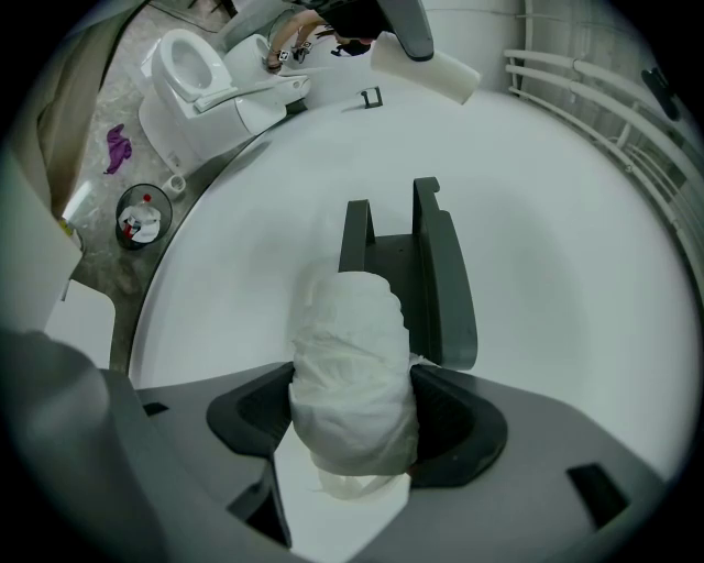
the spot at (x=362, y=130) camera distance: 18 inches.
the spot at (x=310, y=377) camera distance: 3 inches.
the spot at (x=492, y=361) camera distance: 5 inches.
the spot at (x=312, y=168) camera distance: 15 inches.
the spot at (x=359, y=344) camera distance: 3 inches.
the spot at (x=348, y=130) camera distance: 19 inches.
